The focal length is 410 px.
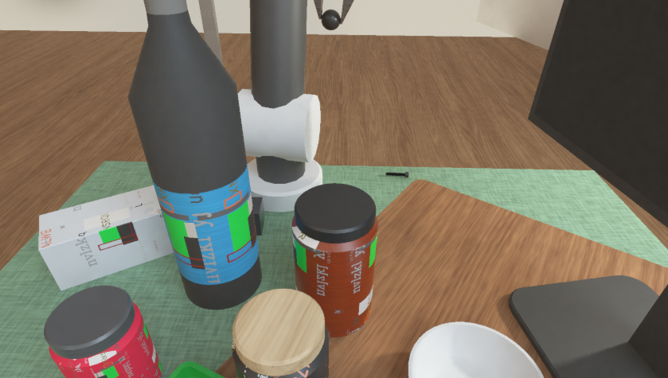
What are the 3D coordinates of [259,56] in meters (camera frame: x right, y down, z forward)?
(-0.092, -0.166, 0.508)

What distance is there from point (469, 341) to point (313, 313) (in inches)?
7.69

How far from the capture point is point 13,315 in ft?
1.427

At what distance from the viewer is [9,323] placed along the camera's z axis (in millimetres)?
427

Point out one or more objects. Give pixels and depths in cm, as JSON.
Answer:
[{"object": "jar", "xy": [281, 338], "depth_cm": 26.2}, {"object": "ball", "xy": [330, 19], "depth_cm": 81.2}]

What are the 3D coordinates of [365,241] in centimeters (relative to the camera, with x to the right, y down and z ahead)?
(2.7, 4.5, 35.2)

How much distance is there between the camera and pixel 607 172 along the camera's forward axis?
398mm

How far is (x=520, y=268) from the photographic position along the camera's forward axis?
49.7cm

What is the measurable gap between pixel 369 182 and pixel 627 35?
0.375 m

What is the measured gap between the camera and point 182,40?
0.308 m

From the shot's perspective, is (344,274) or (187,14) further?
(344,274)

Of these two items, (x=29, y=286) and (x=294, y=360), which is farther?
(x=29, y=286)

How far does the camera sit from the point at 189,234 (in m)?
0.381

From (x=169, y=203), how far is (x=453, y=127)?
2.495 metres

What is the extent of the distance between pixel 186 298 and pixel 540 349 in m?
0.372

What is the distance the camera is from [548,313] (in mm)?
430

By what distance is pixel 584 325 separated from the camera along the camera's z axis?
1.373 feet

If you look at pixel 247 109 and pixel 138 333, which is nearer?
pixel 138 333
